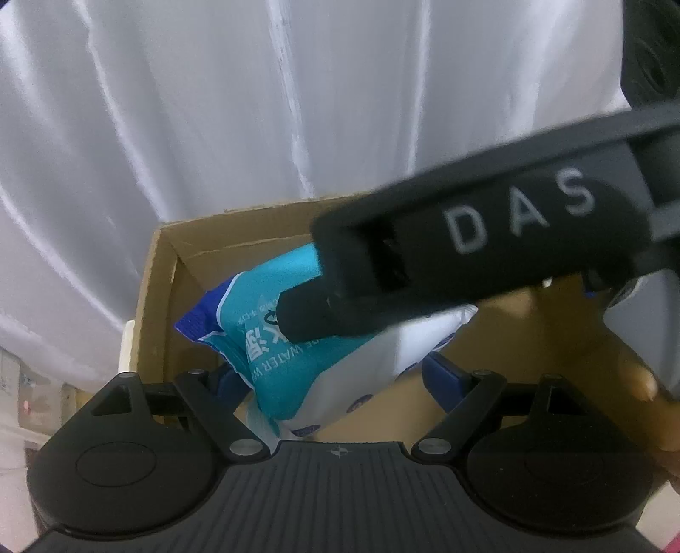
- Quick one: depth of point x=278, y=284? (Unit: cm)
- 12.0 cm
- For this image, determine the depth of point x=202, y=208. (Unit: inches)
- 13.2 in
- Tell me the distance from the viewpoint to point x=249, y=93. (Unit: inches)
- 9.5 in
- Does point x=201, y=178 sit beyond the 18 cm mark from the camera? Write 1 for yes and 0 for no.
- 1
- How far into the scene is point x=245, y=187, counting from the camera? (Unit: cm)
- 32.6 cm
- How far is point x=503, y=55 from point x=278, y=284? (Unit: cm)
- 31.5 cm
